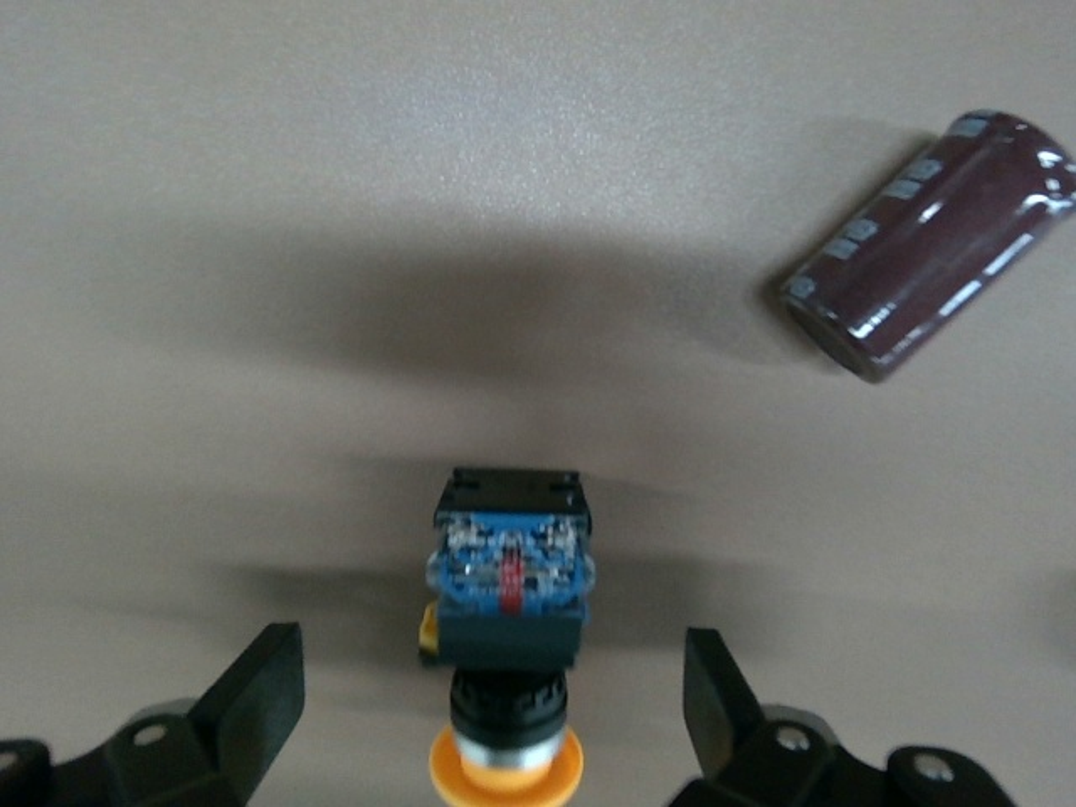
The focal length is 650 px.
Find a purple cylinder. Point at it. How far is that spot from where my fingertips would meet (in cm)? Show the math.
Where the fingertips would meet: pixel (499, 643), depth ≈ 16.4 cm
Purple cylinder: pixel (969, 205), depth ≈ 12.6 cm
Forward = object depth − fingertip depth = 12.6 − 16.4 = -3.8 cm
Right of the fingertips ≈ 9.4 cm
Down from the fingertips ≈ -9.9 cm
Total distance = √(forward² + right² + down²) = √((-3.8)² + 9.4² + (-9.9)²) = 14.2 cm
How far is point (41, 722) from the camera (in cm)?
18.5
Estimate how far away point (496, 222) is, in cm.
15.0
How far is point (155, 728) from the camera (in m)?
0.107
